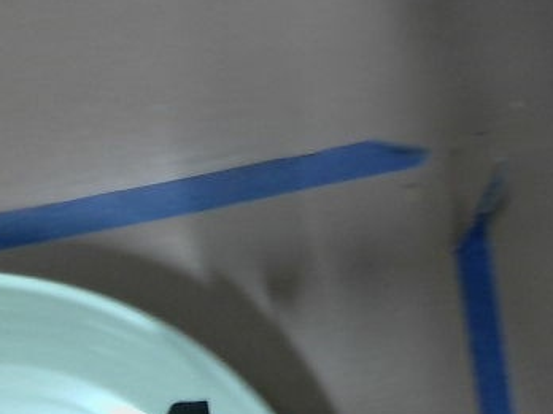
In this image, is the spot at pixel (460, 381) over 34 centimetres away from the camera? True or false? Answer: false
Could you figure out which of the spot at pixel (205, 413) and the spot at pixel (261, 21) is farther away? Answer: the spot at pixel (261, 21)
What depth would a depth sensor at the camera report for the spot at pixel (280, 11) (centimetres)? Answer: 20.4 centimetres
